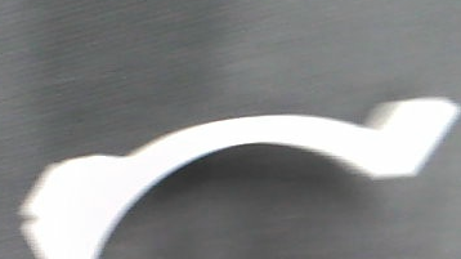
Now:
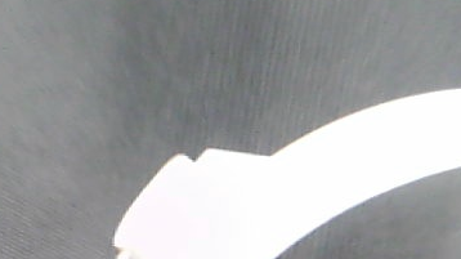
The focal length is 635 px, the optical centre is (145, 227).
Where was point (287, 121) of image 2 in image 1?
[172, 113]
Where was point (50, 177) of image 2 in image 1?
out of view
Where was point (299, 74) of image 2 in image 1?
[180, 56]
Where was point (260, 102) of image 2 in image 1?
[139, 93]
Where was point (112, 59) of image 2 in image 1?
out of view
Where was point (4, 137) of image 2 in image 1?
out of view
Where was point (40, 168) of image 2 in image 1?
out of view
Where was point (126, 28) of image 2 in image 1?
out of view
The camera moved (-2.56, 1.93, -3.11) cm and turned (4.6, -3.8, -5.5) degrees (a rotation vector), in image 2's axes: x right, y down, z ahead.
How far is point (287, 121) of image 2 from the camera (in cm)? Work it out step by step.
In image 1: (172, 113)
Lens distortion: small
Corrected for the turn = (172, 113) rotated by (-4.6, 3.8, 5.5) degrees = (222, 170)
Disparity in x = 222 - 287 = -65 px
Pixels from centre = 222 - 145 = 77 px
Depth = (focal length * move right - pixels from centre * move ahead) / disparity = (635 * (-2.56) - 77 * (-3.11)) / (-65) = (-1625.6 - (-239.47)) / (-65) = -1386.13 / (-65) = 21.3 cm
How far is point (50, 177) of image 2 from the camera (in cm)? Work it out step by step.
In image 1: out of view, so can't triangulate
Estimated depth: about 22.8 cm
